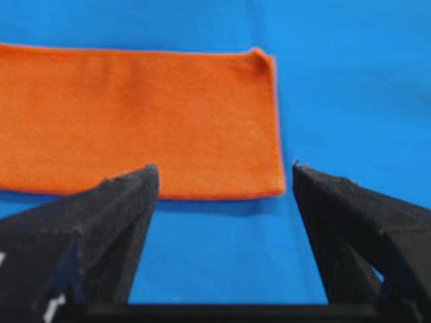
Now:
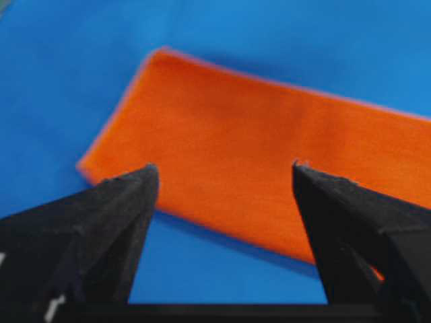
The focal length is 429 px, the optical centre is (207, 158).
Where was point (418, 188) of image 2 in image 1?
[229, 109]
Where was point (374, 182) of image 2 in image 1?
[192, 112]
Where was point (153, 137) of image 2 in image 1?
out of view
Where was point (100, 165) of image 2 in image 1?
out of view
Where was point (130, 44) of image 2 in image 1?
out of view
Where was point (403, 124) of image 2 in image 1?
[213, 59]
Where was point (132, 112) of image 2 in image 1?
out of view
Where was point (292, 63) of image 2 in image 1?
[111, 26]
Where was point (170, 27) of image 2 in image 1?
out of view
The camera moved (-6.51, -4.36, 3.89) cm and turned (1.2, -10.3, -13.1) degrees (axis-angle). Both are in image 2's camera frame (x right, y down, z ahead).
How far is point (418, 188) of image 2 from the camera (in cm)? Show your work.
Match in image 1: (229, 109)
Lens distortion: small
Without the rotation = (229, 109) rotated by (-1.2, 10.3, 13.1) degrees = (317, 132)
Parallax in x = 317 - 418 = -101 px
Pixels from centre = 317 - 207 = 110 px
Depth = (focal length * move right - pixels from centre * move ahead) / parallax = (429 * (-6.51) - 110 * 3.89) / (-101) = (-2792.79 - 427.9) / (-101) = -3220.69 / (-101) = 31.9 cm
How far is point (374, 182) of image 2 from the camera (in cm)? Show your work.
Match in image 1: (192, 112)
Lens distortion: small
Without the rotation = (192, 112) rotated by (-1.2, 10.3, 13.1) degrees = (279, 127)
Parallax in x = 279 - 374 = -95 px
Pixels from centre = 279 - 207 = 72 px
Depth = (focal length * move right - pixels from centre * move ahead) / parallax = (429 * (-6.51) - 72 * 3.89) / (-95) = (-2792.79 - 280.08) / (-95) = -3072.87 / (-95) = 32.3 cm
